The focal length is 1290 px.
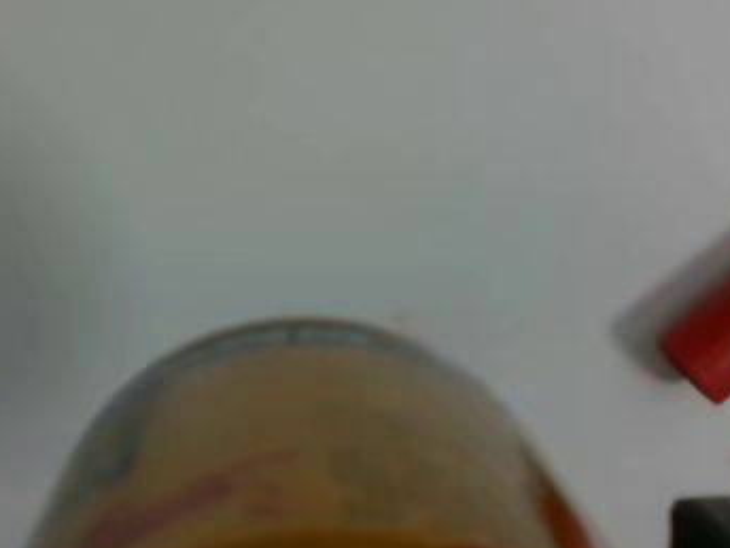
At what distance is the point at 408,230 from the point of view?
10.73 inches

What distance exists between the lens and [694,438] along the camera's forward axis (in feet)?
0.91

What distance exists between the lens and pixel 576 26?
0.27 metres

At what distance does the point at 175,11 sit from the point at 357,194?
5.4 cm

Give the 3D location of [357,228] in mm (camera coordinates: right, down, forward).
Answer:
(-2, -10, 272)

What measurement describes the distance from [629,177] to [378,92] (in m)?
0.06

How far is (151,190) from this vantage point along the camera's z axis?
10.62 inches

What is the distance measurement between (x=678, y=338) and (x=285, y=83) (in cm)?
9.6

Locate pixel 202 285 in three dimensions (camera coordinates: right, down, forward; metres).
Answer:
(-0.034, 0.002, 0.271)

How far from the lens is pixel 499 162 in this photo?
0.896ft

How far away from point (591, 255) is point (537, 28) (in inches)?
1.92

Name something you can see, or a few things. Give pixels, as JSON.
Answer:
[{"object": "can", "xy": [325, 544]}]

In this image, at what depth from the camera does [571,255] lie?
27.4cm

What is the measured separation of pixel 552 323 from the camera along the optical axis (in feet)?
0.90

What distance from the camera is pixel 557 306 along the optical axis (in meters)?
0.28
